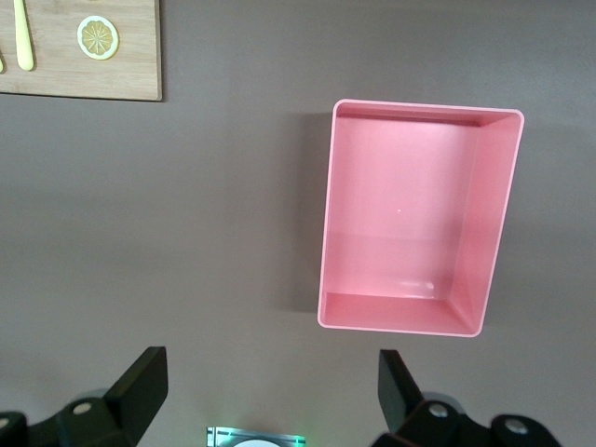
Is point (122, 390) out past 30 centimetres from the camera?
=> No.
Is point (278, 189) out past 140 centimetres from the camera?
=> No.
Is point (304, 40) out past 20 centimetres from the camera?
=> Yes.
Is point (55, 245) out past 40 centimetres from the camera?
=> Yes.
Is the bin near (401, 312) out past 39 centimetres from the camera?
=> Yes.
Is point (60, 174) out past 100 centimetres from the camera?
=> No.
What's the range from the camera to point (77, 142)? Report lengths in cm. Digits only.
=> 57.6
